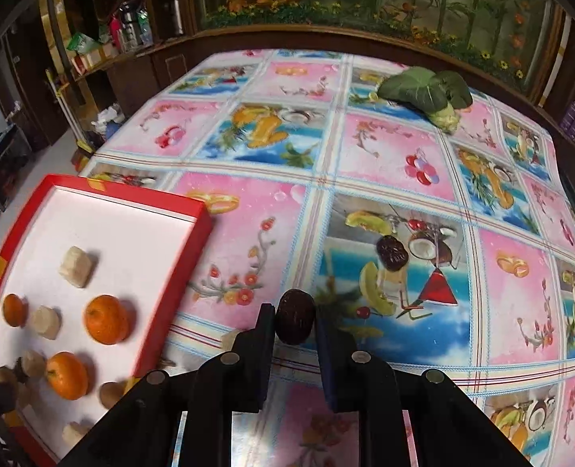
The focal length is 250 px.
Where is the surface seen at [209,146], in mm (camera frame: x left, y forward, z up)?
(86, 252, 97)

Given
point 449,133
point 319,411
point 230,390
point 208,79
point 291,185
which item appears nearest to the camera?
point 230,390

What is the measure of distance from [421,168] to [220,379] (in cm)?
25.8

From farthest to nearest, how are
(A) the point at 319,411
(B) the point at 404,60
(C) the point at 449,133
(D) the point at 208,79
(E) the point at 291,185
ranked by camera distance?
(B) the point at 404,60 > (D) the point at 208,79 > (C) the point at 449,133 > (E) the point at 291,185 > (A) the point at 319,411

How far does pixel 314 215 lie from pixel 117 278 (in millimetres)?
167

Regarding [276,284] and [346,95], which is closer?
[276,284]

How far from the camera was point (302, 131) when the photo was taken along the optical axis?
0.853 ft

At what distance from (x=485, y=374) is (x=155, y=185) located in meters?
0.338

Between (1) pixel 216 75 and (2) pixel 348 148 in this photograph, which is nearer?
(2) pixel 348 148

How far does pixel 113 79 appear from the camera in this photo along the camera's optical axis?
1005mm

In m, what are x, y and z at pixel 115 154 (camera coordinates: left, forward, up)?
(0.223, 0.251, 0.106)

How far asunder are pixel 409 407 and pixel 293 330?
0.066 meters

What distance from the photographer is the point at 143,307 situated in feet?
0.486

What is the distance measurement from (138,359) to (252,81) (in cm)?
40.4

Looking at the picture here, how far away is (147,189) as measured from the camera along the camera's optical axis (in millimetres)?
175

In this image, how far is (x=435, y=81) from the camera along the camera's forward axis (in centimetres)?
25.6

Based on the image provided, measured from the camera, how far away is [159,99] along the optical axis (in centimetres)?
32.3

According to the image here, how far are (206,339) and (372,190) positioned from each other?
0.181m

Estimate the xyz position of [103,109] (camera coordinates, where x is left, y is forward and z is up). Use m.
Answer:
(1.432, 1.327, 0.992)

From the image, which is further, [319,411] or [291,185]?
[291,185]

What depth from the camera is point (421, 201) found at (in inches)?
7.95

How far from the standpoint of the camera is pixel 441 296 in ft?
0.500

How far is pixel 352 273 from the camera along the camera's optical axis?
16.7cm
